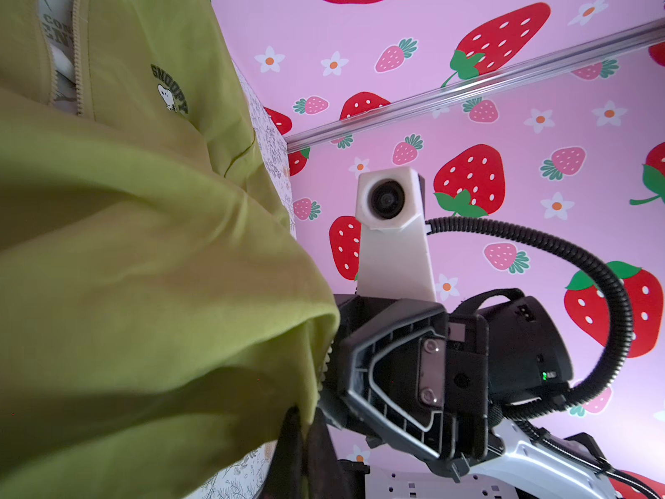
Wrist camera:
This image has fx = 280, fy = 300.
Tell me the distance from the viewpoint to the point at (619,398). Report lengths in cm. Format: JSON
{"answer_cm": 62.0}

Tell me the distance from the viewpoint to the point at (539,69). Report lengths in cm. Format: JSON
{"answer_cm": 74.5}

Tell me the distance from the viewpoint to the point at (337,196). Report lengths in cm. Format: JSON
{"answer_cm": 81.6}

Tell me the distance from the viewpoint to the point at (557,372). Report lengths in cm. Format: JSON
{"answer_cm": 17.9}

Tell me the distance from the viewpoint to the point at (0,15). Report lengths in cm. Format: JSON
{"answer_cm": 14.9}

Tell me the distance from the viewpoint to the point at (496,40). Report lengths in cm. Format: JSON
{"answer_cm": 67.2}

